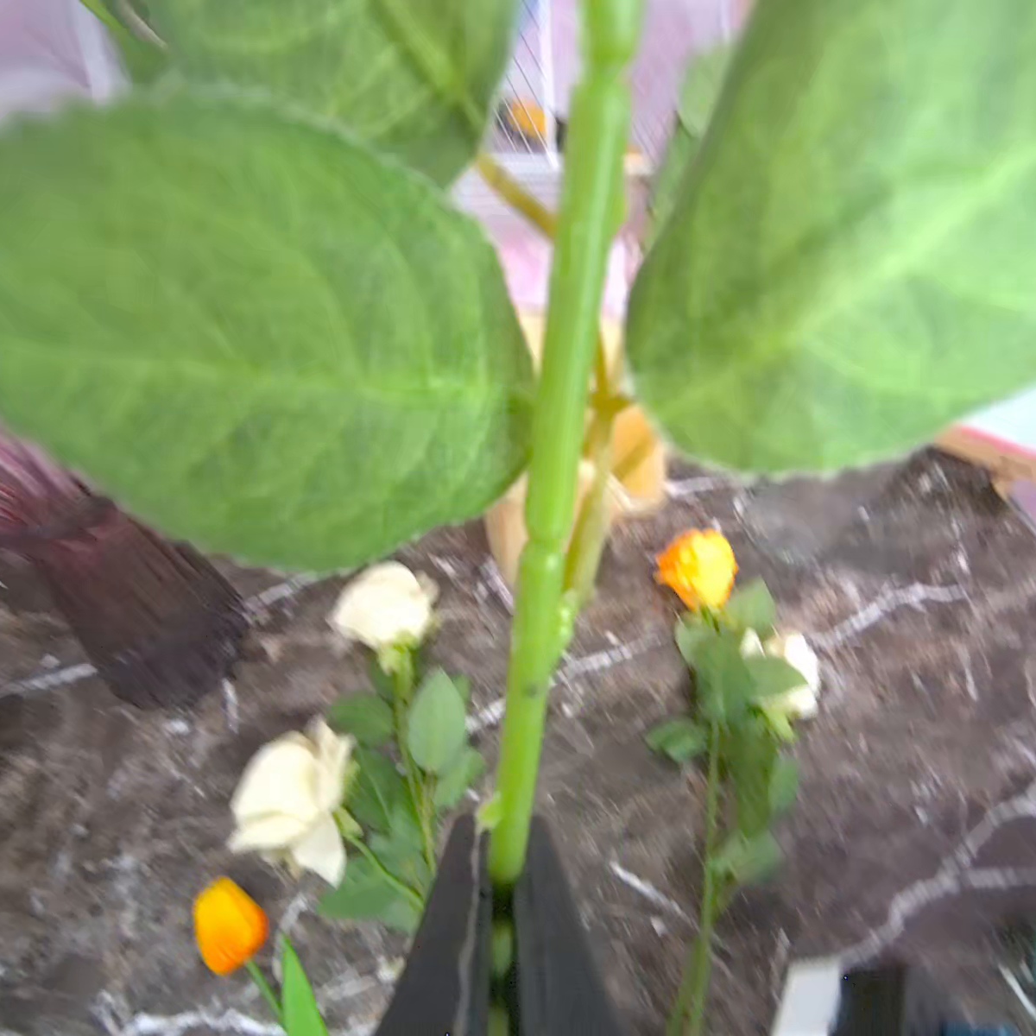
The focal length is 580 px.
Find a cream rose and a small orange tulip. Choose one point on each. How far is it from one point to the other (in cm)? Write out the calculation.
Cream rose: at (287, 800), depth ≈ 36.1 cm
Small orange tulip: at (229, 919), depth ≈ 34.4 cm
Offset across the image ≈ 6.4 cm
Depth offset = 36.1 − 34.4 = 1.7 cm
Total distance = √(offset across the image² + depth offset²) = √(6.4² + 1.7²) = 6.6 cm
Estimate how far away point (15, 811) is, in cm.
38.5
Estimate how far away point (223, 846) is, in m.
0.39
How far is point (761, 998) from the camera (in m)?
0.36
